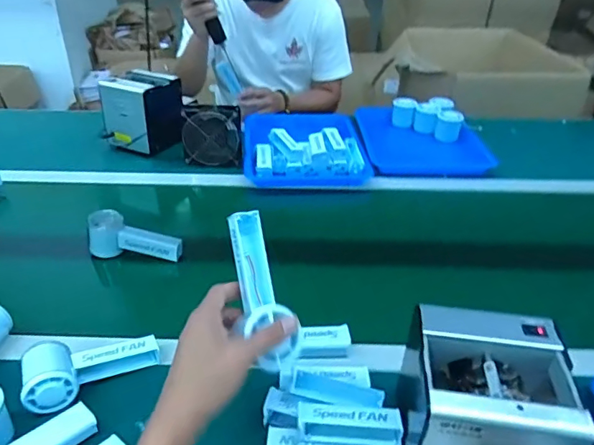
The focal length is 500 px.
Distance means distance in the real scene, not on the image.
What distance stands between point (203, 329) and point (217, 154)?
0.654 meters

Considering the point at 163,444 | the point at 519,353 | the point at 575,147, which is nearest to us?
the point at 163,444

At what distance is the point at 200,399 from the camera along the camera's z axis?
39.5 cm

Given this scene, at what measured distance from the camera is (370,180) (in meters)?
1.000

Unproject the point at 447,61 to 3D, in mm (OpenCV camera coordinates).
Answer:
(545, -588, 1844)

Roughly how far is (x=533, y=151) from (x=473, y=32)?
67.5cm

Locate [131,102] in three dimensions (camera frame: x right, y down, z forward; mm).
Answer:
(-343, -249, 1009)

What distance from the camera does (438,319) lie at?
1.584 feet

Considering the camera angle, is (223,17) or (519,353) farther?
(223,17)

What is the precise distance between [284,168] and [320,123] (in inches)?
10.41

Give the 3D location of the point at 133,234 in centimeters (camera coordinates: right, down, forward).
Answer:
(-25.7, 1.9, 76.4)

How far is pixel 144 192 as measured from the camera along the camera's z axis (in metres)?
1.127

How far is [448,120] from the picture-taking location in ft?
3.783

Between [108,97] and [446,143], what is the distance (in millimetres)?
763

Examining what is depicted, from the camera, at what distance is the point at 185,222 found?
1115mm

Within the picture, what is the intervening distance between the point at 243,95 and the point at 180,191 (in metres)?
0.293

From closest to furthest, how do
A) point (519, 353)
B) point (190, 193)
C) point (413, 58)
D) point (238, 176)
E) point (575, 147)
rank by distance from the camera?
point (519, 353), point (238, 176), point (190, 193), point (575, 147), point (413, 58)

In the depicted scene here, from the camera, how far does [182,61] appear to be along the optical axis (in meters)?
1.289

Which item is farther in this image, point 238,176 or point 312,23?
point 312,23

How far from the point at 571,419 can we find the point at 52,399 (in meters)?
0.499

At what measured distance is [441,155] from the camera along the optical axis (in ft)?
3.894

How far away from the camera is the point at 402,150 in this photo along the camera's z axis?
49.52 inches
